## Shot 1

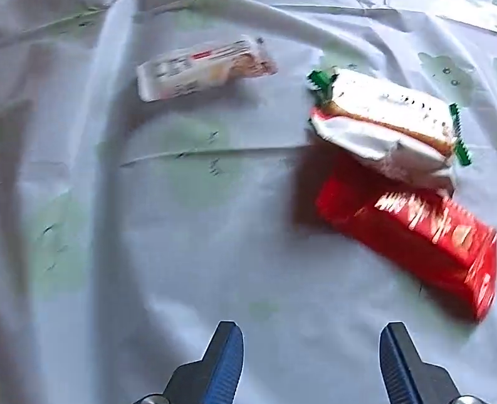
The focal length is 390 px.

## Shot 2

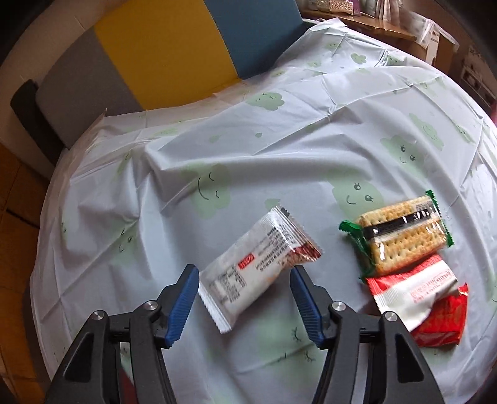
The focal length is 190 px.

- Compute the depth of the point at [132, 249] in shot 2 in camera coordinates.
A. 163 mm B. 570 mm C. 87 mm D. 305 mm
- A
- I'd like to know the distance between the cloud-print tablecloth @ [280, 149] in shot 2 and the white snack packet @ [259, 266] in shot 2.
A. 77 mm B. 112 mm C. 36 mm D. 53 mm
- B
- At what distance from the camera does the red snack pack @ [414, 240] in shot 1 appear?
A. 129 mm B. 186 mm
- B
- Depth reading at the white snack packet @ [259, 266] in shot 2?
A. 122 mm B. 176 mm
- A
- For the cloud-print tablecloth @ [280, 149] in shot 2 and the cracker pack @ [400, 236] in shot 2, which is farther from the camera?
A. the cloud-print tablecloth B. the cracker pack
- A
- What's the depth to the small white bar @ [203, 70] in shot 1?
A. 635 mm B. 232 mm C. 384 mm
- B
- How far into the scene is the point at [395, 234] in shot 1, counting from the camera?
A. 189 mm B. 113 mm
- A
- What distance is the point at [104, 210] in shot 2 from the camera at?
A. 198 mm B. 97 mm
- A
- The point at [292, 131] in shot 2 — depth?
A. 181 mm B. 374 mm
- A
